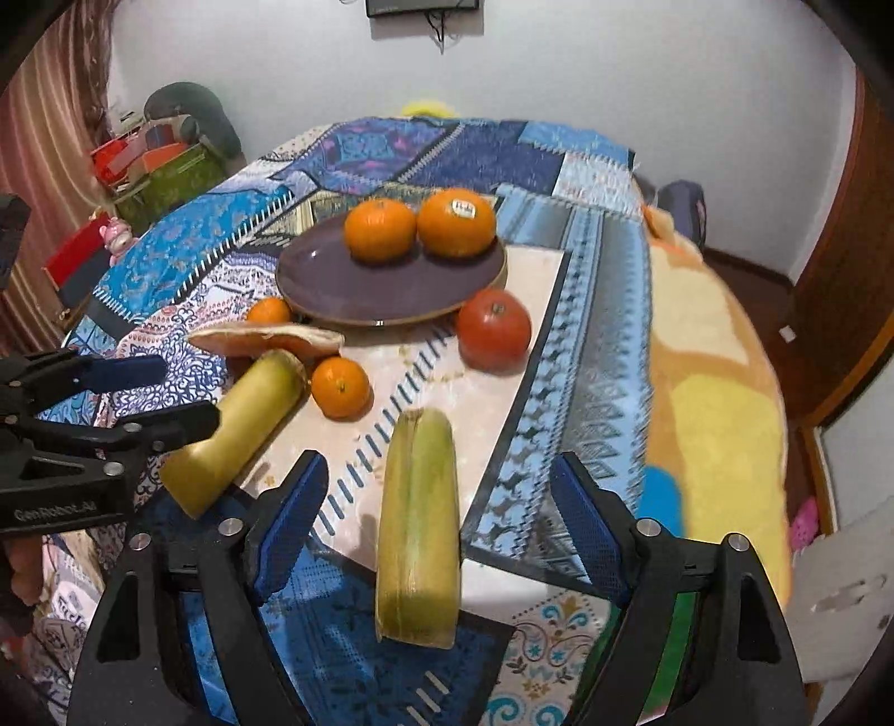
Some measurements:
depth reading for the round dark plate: 27.1 centimeters.
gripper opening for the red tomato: 4.6 centimeters.
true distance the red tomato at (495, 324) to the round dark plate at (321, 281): 15.6 centimeters.
